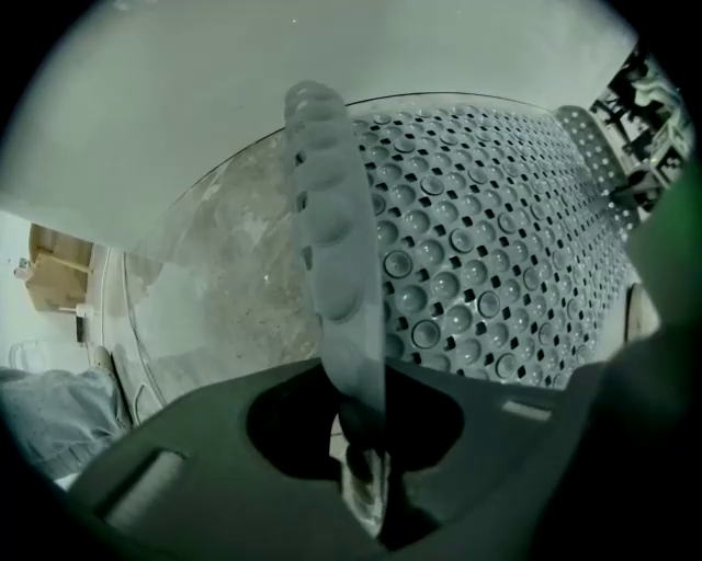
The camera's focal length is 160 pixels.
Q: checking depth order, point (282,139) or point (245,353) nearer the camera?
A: point (245,353)
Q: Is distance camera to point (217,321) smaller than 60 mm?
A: no
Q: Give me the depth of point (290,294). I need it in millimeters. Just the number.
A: 133
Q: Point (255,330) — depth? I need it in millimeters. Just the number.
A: 132
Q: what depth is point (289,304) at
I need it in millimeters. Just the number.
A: 132
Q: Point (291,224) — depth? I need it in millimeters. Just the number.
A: 144
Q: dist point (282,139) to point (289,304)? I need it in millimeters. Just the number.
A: 205
